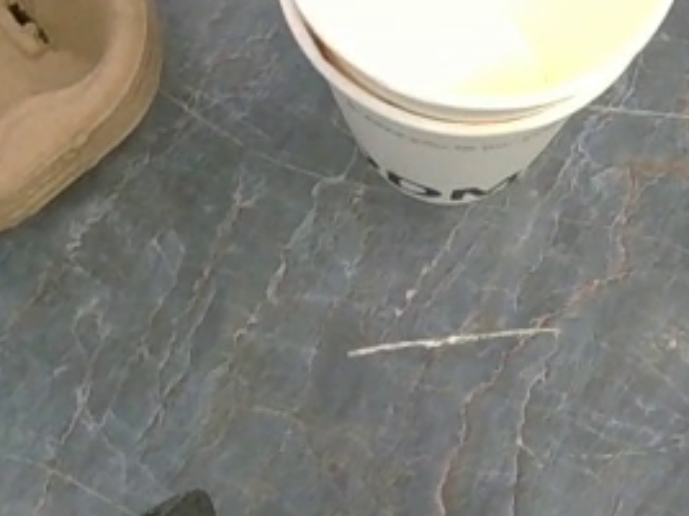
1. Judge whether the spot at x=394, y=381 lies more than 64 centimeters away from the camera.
No
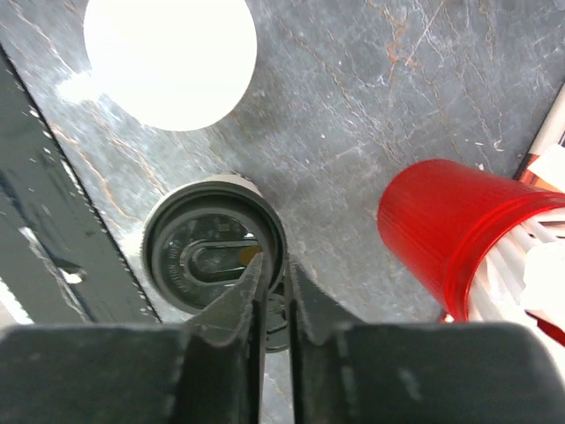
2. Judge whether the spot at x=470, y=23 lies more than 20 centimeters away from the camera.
Yes
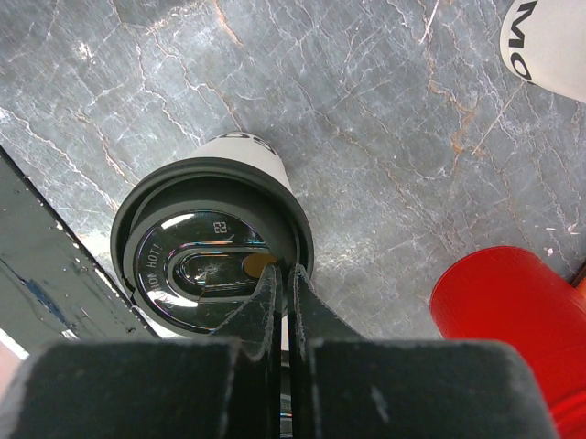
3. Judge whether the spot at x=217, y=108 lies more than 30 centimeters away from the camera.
No
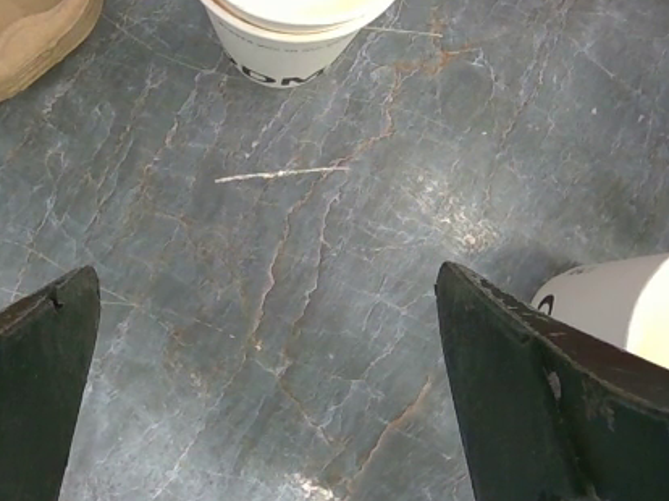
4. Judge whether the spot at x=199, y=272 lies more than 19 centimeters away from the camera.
Yes
